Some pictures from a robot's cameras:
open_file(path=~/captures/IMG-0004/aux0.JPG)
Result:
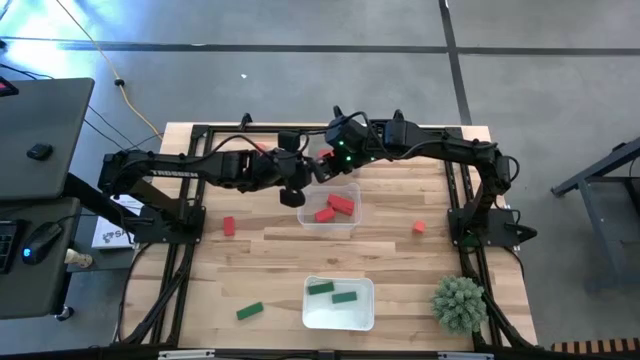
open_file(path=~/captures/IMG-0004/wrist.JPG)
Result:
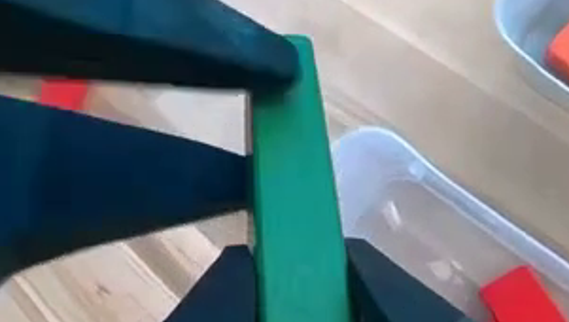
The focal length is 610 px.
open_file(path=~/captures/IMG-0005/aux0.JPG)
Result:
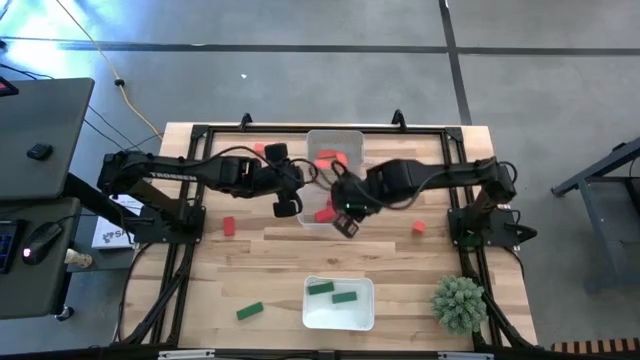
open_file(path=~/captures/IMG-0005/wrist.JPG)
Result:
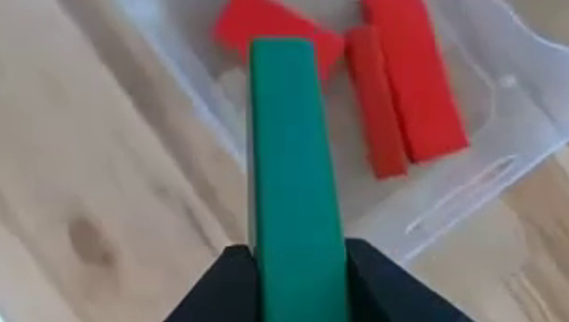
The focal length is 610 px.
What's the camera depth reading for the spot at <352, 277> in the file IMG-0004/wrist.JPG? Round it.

Around 9 cm.

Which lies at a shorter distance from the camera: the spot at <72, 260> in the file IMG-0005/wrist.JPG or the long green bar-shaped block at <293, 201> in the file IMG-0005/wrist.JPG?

The long green bar-shaped block at <293, 201> in the file IMG-0005/wrist.JPG.

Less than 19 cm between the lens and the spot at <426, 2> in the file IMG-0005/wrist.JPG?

No.

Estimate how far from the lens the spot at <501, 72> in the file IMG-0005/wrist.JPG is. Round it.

Around 34 cm.

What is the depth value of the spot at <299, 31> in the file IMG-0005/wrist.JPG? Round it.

Around 30 cm.

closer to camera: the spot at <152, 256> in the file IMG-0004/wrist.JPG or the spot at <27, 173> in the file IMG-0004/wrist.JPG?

The spot at <27, 173> in the file IMG-0004/wrist.JPG.

